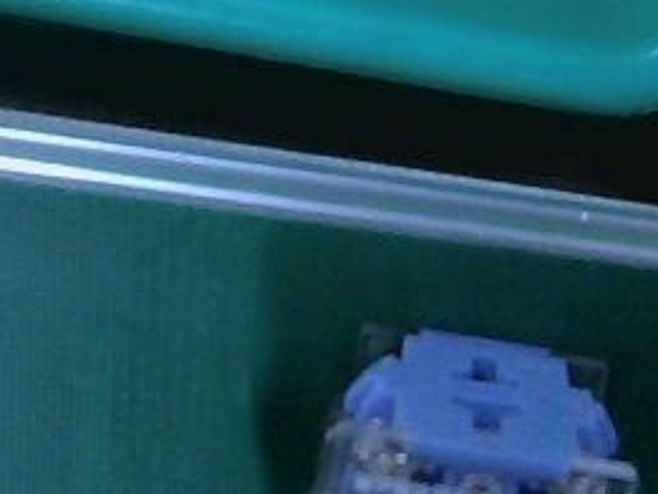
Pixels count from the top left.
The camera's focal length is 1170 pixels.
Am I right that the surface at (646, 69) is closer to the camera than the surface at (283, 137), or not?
Yes.
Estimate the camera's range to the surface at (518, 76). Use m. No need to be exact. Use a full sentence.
From where the picture was taken, the surface at (518, 76) is about 0.18 m away.
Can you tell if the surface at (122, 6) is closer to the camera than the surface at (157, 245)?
No.
